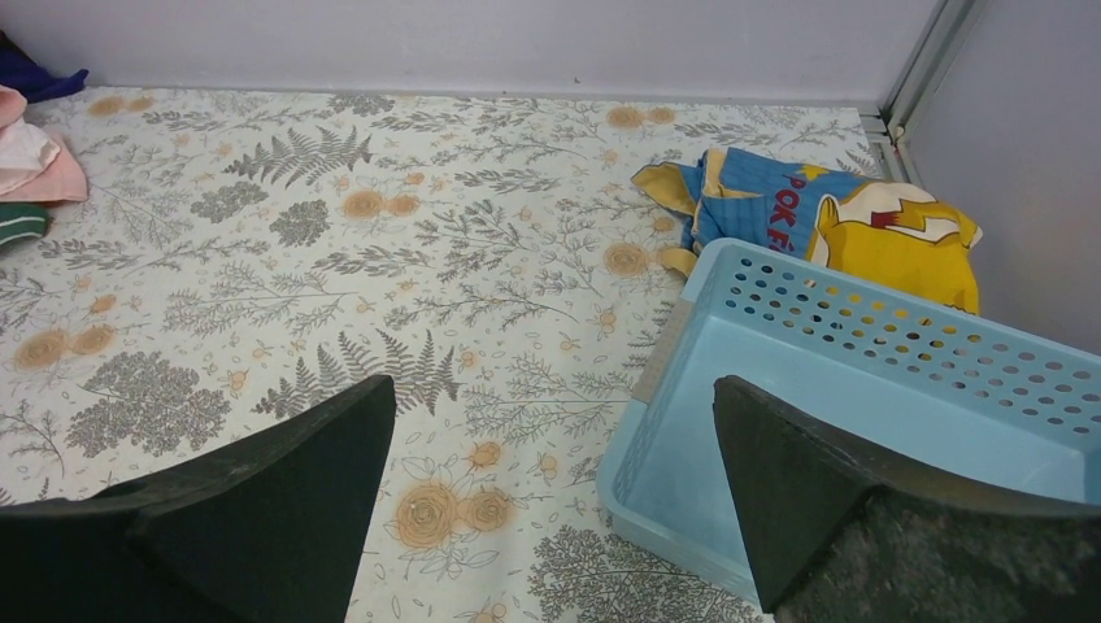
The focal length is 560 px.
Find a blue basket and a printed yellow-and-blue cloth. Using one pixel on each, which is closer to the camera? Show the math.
Blue basket: pixel (845, 305), depth ≈ 38.2 cm
Printed yellow-and-blue cloth: pixel (831, 214), depth ≈ 46.6 cm
Comparison: 38.2 < 46.6
Closer: blue basket
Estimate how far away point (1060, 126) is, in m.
0.42
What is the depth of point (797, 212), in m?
0.46
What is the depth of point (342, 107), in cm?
64.3
